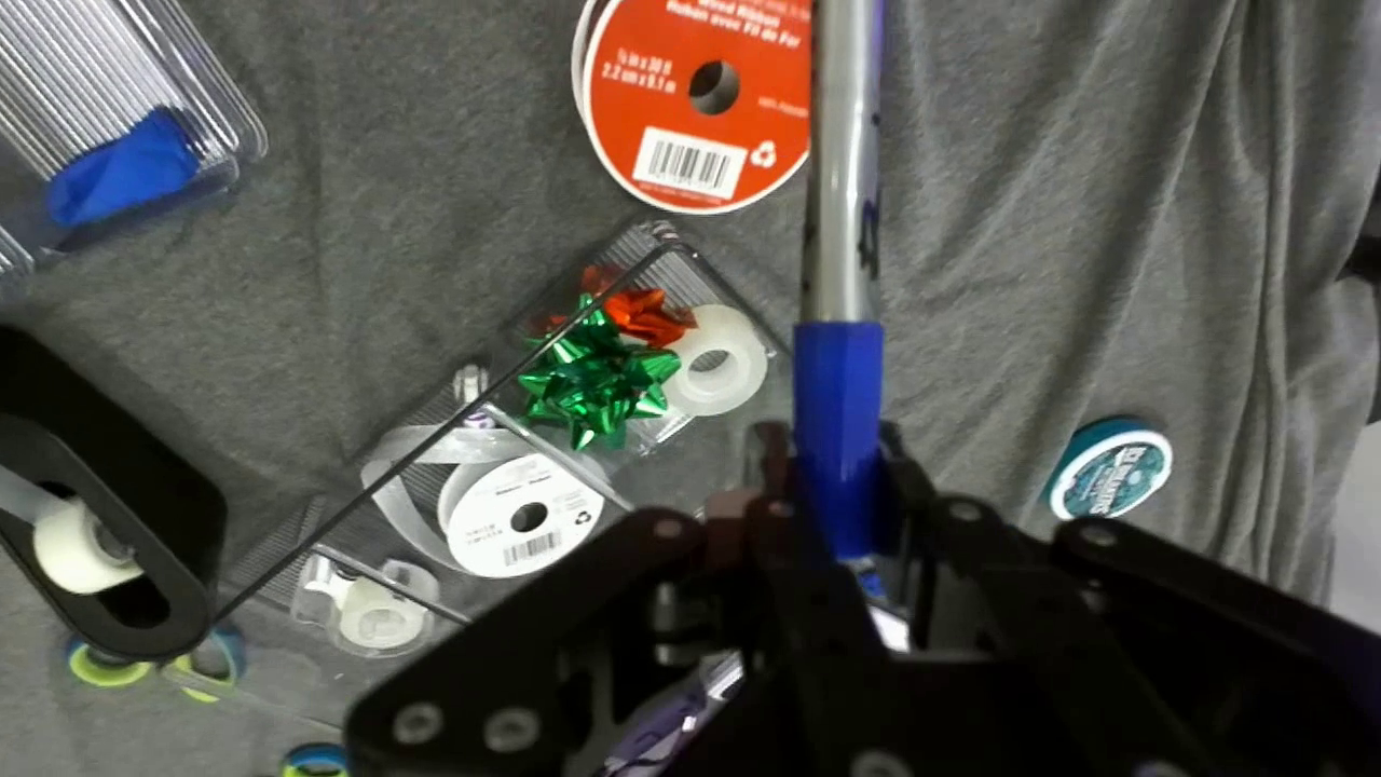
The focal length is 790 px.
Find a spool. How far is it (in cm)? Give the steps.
Location: (524, 514)
Opposite edges: (463, 568), (571, 475)
Apparent span = √((571 - 463)² + (568 - 475)²) = 143 px
Real span ≈ 7.5 cm
Depth = focal length × real span / apparent span = 790 × 7.5 / 143 = 41.4 cm
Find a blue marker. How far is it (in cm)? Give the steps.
Location: (836, 365)
Opposite edges: (803, 280), (877, 280)
Apparent span = 877 - 803 = 74 px
Real span ≈ 1.4 cm
Depth = focal length × real span / apparent span = 790 × 1.4 / 74 = 14.9 cm
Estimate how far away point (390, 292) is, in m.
0.34
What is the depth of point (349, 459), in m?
0.39
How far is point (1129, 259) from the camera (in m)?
0.39
